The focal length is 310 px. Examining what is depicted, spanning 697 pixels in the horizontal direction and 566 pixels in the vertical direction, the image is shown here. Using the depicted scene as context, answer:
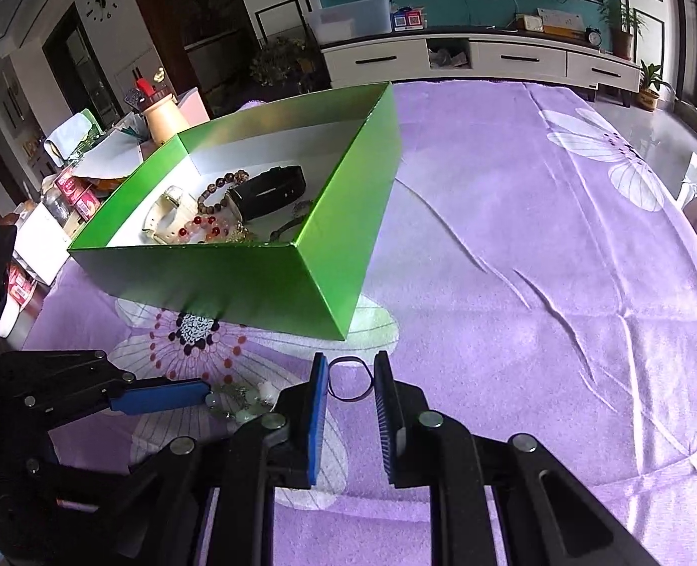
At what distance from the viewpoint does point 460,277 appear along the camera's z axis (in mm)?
172

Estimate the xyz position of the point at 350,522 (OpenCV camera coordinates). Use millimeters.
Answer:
(1, 104, 105)

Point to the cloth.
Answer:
(532,257)

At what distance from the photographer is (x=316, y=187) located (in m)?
0.266

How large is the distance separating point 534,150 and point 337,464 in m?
0.304

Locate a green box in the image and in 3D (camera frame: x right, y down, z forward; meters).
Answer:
(237,278), at (-0.052, -0.002, 0.138)

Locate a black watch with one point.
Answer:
[268,190]

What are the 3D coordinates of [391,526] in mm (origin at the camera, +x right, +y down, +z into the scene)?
(18, 103, 100)

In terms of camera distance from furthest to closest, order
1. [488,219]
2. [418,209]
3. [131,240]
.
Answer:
[131,240] > [418,209] > [488,219]

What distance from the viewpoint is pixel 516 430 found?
112mm

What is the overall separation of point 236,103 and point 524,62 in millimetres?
2453

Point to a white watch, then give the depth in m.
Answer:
(167, 213), 0.305 m

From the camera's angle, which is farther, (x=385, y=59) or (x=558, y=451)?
(x=385, y=59)

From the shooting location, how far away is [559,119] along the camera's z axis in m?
0.274

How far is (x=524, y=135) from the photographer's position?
10.19 inches

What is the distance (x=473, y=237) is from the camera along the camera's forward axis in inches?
7.46

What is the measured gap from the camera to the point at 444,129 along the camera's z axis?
11.54 inches

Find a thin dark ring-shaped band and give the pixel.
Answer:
[350, 378]

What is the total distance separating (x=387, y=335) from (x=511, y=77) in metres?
1.884

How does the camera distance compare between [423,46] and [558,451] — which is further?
[423,46]

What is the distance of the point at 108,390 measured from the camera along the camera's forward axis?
0.116 m

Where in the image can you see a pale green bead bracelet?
(237, 400)
